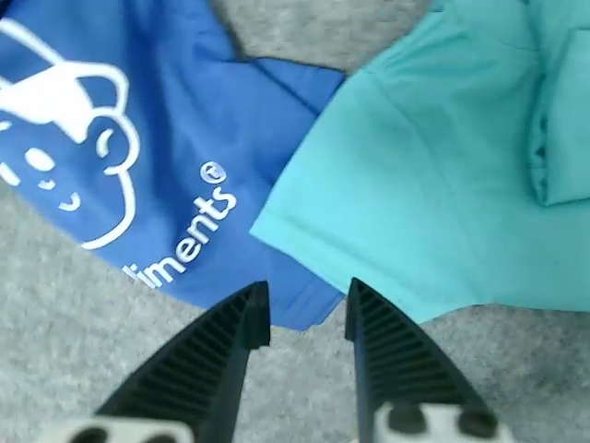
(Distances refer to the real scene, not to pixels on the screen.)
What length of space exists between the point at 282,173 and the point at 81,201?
0.096 metres

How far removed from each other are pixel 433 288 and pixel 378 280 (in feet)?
0.115

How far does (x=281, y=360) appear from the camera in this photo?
0.252 metres

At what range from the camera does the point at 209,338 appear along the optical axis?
10.2 centimetres

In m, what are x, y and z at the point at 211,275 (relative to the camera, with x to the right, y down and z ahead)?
(-0.045, 0.029, 0.228)

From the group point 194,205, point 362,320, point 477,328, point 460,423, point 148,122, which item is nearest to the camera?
point 460,423

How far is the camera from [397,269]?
0.205 meters

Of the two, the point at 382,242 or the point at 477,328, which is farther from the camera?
the point at 477,328

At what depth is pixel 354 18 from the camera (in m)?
0.203

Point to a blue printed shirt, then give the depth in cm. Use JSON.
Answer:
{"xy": [185, 138], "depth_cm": 20.4}

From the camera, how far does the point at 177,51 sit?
0.192 meters

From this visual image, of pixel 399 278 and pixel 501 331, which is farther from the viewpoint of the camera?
pixel 501 331

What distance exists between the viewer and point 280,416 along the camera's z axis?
0.859 feet

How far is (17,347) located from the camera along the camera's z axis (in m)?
0.256

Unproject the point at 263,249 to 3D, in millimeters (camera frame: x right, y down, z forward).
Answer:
(-17, 15, 228)

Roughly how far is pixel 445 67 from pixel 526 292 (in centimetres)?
13.0

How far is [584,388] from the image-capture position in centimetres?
25.0

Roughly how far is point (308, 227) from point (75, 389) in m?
0.188
